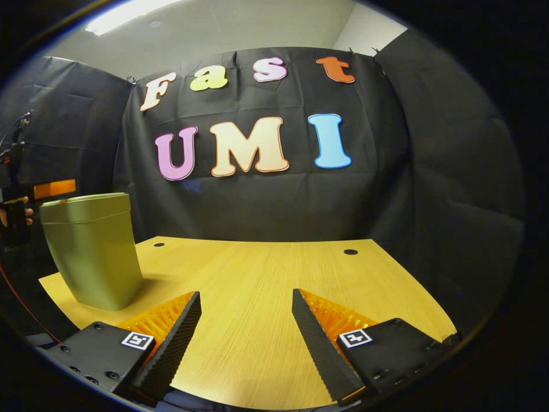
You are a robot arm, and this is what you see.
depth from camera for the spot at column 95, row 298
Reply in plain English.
Around 215 mm.
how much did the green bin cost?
can't tell from the photo
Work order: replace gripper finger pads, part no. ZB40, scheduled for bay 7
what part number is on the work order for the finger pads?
The part number is ZB40.
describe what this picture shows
A fisheye view past two black and orange gripper fingers of a light wood table with a green bin on the left, and colorful letters spelling "Fast UMI" on a black curtain behind.
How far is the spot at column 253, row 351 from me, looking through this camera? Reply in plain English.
198 mm or so.
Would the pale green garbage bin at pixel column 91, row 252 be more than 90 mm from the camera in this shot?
yes
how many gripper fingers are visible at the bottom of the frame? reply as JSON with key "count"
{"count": 2}
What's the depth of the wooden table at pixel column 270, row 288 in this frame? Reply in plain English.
The camera is 398 mm from the wooden table at pixel column 270, row 288.
